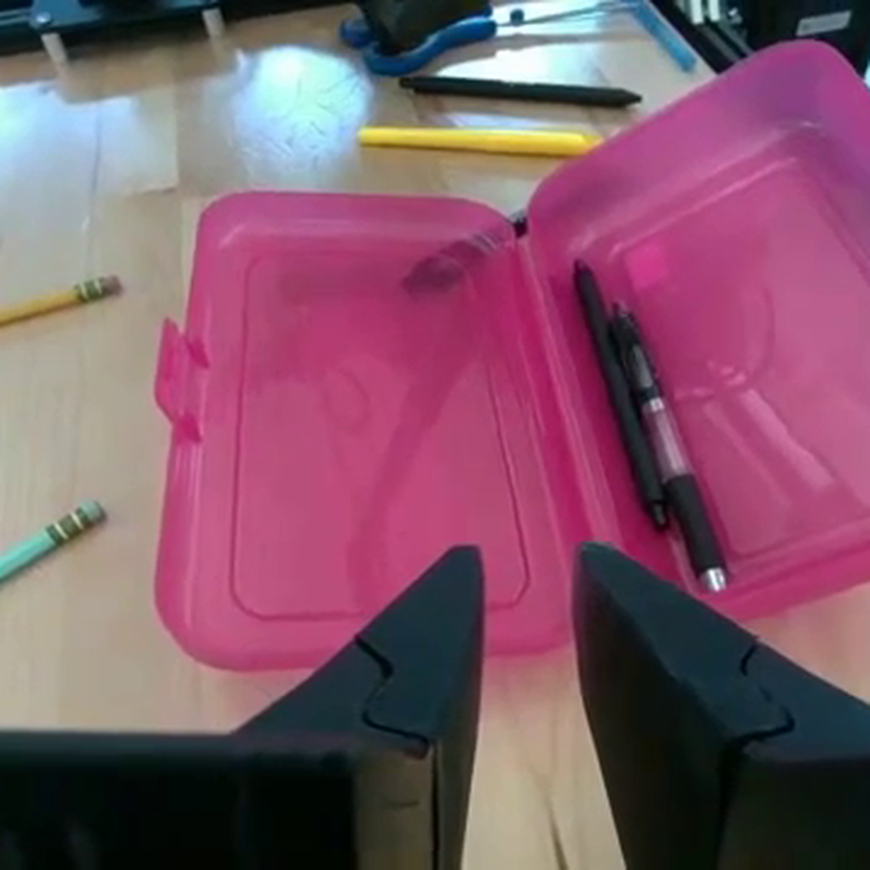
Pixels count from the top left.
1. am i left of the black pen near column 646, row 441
yes
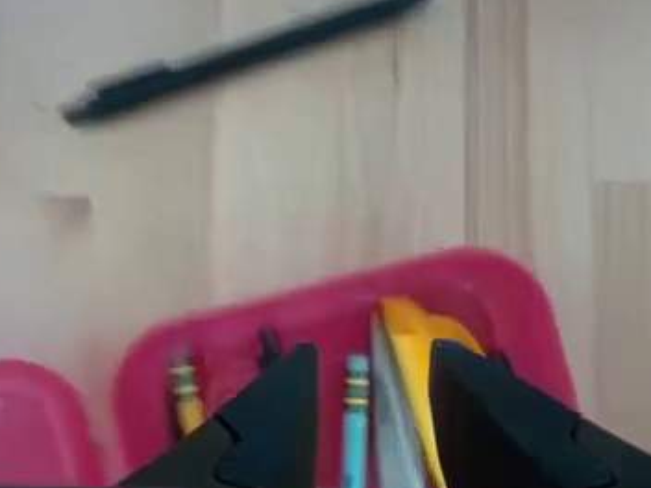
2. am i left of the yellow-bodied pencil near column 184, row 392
no
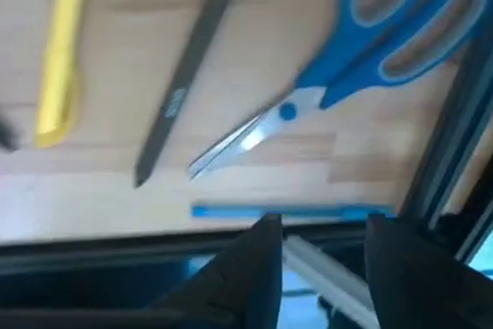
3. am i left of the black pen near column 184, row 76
no
